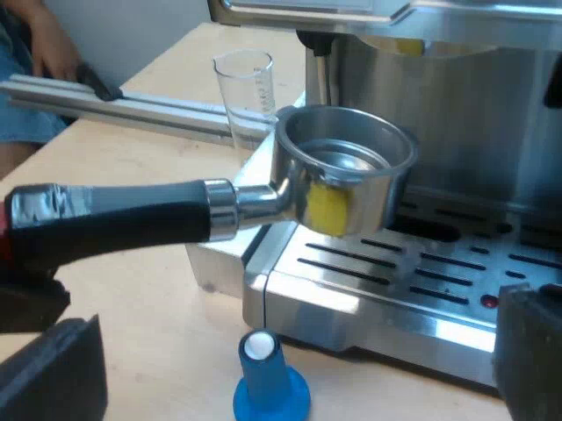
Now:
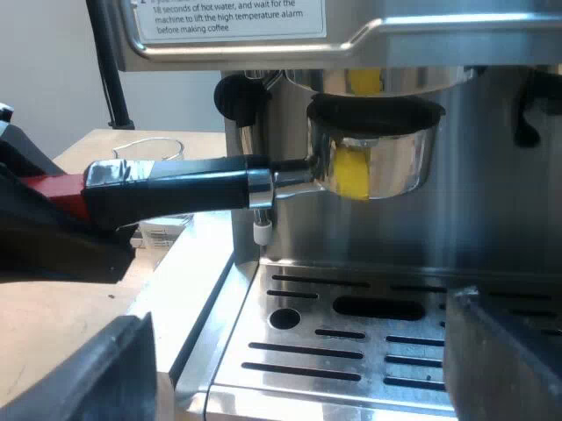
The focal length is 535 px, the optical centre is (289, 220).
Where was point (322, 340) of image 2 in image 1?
[365, 248]
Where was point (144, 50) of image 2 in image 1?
[230, 7]
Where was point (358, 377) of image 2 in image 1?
[387, 282]
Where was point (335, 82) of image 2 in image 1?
[386, 44]
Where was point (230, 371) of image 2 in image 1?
[287, 262]
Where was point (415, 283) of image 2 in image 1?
[459, 210]
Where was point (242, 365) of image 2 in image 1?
[298, 259]
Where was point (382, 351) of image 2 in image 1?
[413, 264]
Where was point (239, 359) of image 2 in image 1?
[296, 254]
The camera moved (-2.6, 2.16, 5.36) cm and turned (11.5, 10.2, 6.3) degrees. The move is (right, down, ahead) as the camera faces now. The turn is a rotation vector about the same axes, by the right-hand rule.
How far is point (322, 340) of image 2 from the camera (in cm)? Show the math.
In image 1: (365, 248)
Lens distortion: small
Without the rotation = (365, 248) rotated by (-11.5, -10.2, -6.3) degrees = (279, 354)
Shift in x = 279 - 322 = -43 px
Pixels from centre = 279 - 289 = -10 px
Depth = (focal length * move right - pixels from centre * move ahead) / shift = (535 * (-2.6) - (-10) * 5.36) / (-43) = (-1391 - (-53.6)) / (-43) = -1337.4 / (-43) = 31.1 cm
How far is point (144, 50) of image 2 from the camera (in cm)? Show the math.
In image 1: (230, 7)
Lens distortion: small
Without the rotation = (230, 7) rotated by (-11.5, -10.2, -6.3) degrees = (120, 131)
Shift in y = 131 - 50 = 81 px
Pixels from centre = 131 - 220 = -89 px
Depth = (focal length * move down - pixels from centre * move ahead) / shift = (535 * 2.16 - (-89) * 5.36) / 81 = (1155.6 - (-477.04)) / 81 = 1632.64 / 81 = 20.2 cm
